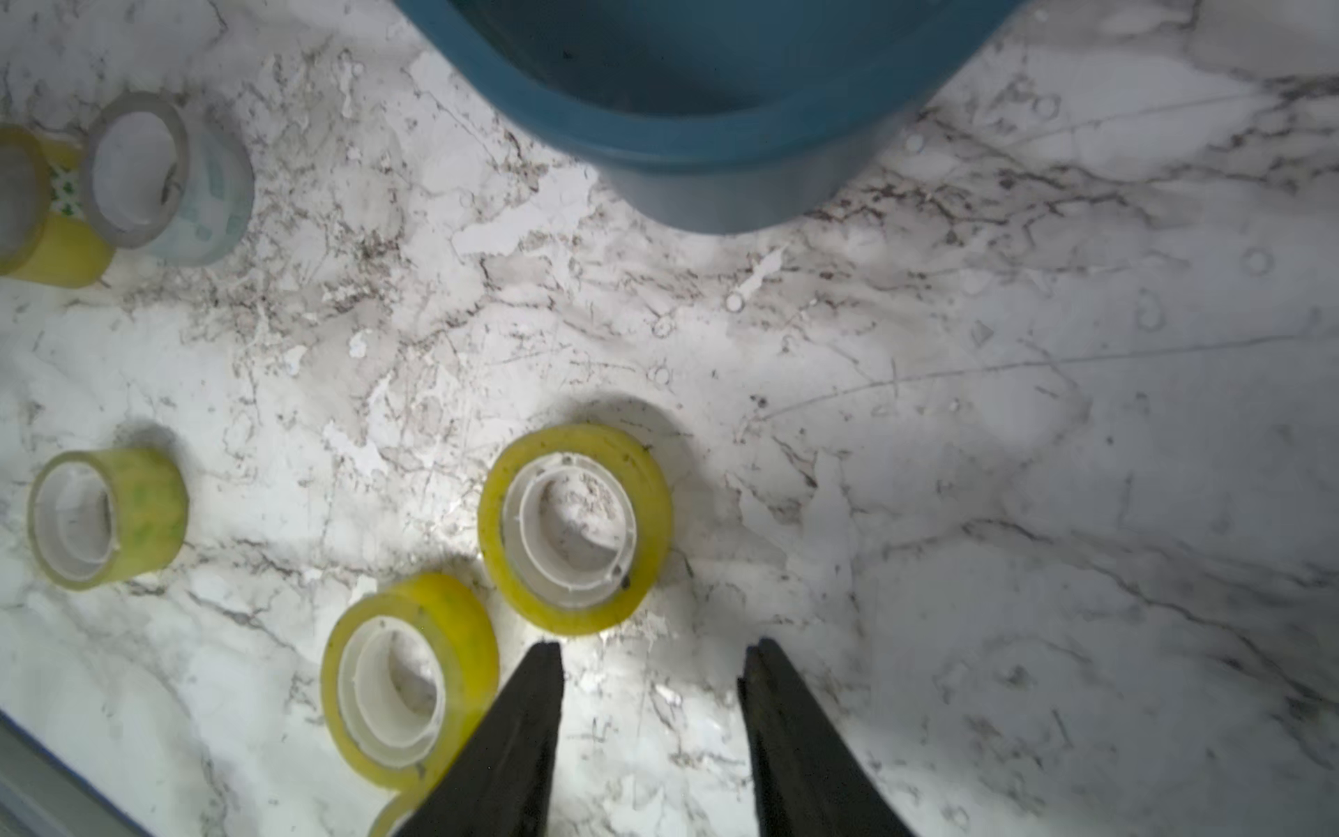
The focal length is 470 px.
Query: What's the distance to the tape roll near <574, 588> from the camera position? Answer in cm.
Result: 12.3
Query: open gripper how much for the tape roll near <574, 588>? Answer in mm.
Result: 50
